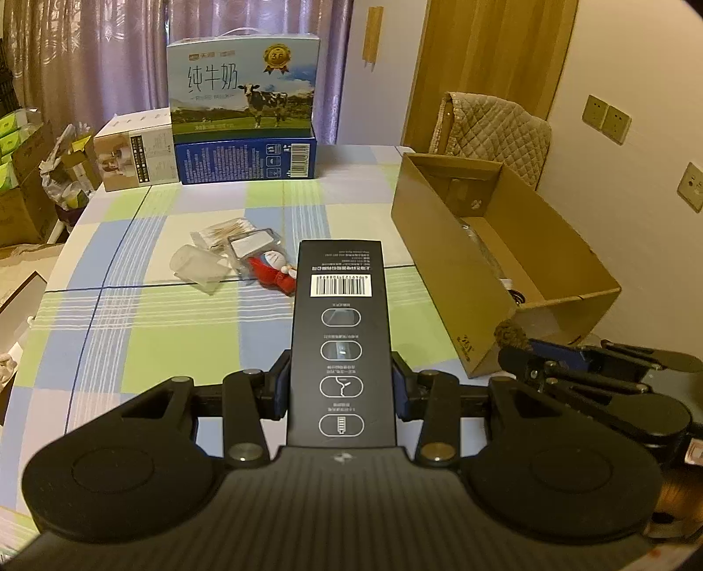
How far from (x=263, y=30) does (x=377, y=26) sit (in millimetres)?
617

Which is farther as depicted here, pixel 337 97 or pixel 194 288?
pixel 337 97

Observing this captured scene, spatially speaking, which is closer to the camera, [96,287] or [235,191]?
[96,287]

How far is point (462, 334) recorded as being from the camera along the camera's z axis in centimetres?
37.3

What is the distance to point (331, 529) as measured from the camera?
0.04 m

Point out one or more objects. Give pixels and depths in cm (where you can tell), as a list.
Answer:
- clear plastic cup [198, 266]
- hair tie [511, 336]
- milk carton [242, 84]: 48.9 cm
- black product box [341, 334]: 13.6 cm
- open cardboard box [466, 264]: 35.2 cm

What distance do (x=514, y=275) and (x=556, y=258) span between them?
0.284 ft

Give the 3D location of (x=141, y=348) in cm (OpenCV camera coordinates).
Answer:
(-24.7, 8.5, 34.3)

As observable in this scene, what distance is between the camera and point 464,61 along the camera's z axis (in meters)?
0.69

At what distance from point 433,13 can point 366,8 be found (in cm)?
55.8

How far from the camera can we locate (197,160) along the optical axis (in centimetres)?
57.2

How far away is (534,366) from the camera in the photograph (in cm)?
17.7

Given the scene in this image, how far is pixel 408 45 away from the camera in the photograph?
2.339 feet

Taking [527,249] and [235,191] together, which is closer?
[527,249]

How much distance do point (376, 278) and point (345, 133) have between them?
1.45m

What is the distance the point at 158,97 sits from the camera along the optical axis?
48.56 inches

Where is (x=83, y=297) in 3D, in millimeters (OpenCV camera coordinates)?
(-386, 28, 377)

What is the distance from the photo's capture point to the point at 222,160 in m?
0.59
